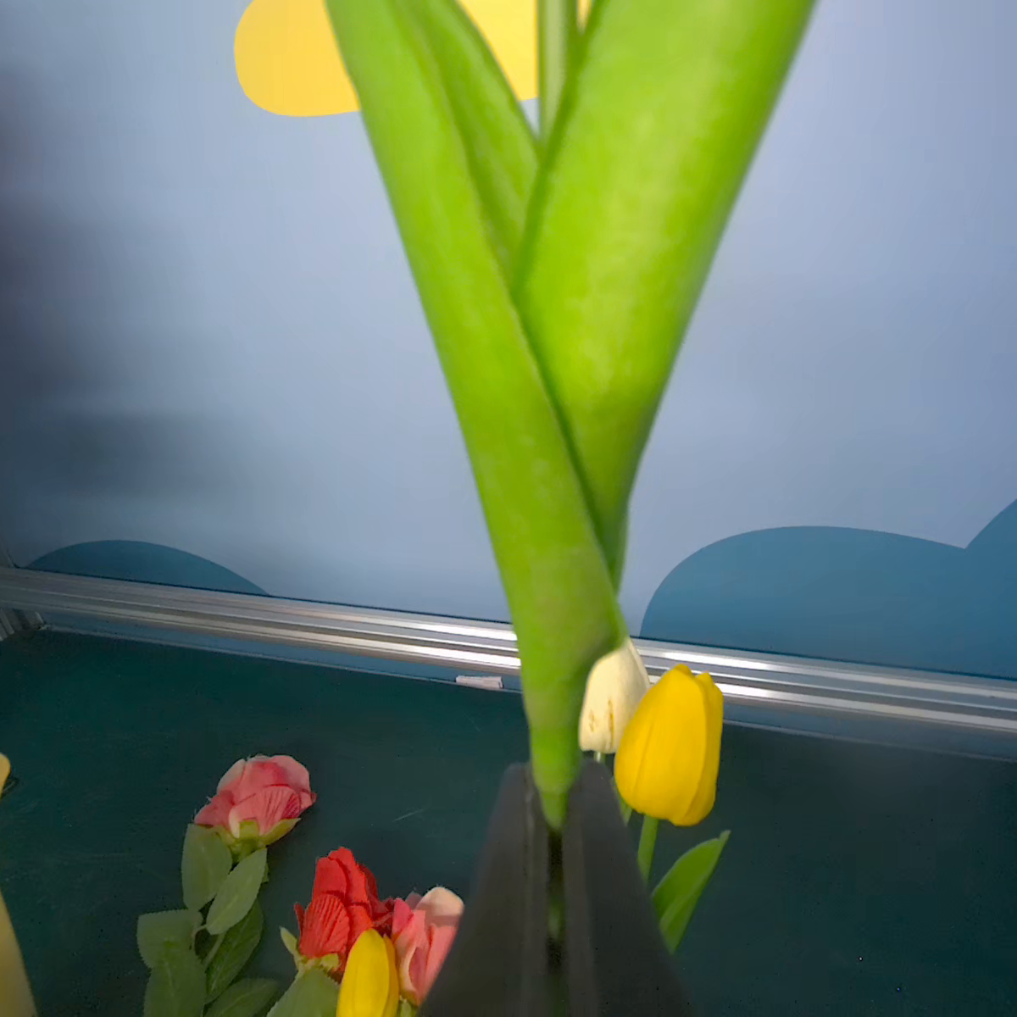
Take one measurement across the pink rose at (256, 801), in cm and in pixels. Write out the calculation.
Real size ≈ 6.8 cm
Edge pixels: (225, 775), (290, 828)
Size in pixels = √((290 − 225)² + (828 − 775)²) = 84 px
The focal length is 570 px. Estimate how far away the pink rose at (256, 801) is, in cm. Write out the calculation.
Distance = focal length × real size / size in pixels = 570 × 6.8 / 84 = 46.1 cm
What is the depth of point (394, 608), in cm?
59.7
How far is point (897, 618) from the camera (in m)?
0.465
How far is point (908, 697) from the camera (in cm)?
44.8
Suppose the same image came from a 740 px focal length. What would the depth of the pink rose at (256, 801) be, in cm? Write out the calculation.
Distance = focal length × real size / size in pixels = 740 × 6.8 / 84 = 59.9 cm
